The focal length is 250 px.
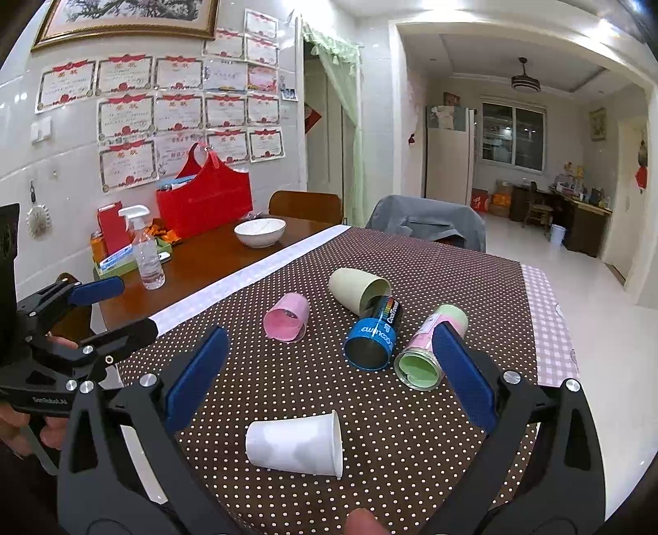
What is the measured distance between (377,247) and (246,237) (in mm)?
397

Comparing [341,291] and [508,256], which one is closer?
[341,291]

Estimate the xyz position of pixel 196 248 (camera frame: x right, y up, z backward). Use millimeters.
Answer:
(-459, 21, -786)

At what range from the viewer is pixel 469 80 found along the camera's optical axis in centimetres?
338.9

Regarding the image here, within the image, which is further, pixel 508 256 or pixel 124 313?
pixel 508 256

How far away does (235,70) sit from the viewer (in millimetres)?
1039

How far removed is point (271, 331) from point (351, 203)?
235.2 cm

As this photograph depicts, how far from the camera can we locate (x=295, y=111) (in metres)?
1.528

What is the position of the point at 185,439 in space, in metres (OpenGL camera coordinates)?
(-0.174, -0.222, -0.206)

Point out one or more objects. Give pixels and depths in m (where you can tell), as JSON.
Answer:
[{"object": "pink-and-green cup", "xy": [427, 353]}, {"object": "white paper cup", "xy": [296, 444], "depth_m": 0.176}, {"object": "bare wooden table", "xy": [197, 263], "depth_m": 0.669}, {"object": "white bowl", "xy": [260, 232]}, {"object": "spray bottle", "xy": [146, 253], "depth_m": 0.515}, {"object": "pale green cup", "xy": [356, 285], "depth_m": 0.426}]

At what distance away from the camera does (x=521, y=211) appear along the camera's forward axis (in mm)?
3519

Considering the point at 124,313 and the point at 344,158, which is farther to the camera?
the point at 344,158

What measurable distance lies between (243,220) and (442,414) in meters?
1.037

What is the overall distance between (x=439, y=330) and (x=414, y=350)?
0.688 feet

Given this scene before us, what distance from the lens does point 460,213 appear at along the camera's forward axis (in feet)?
3.041

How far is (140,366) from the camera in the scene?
0.300m

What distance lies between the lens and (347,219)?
2729 millimetres

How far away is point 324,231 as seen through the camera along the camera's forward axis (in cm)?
88.3
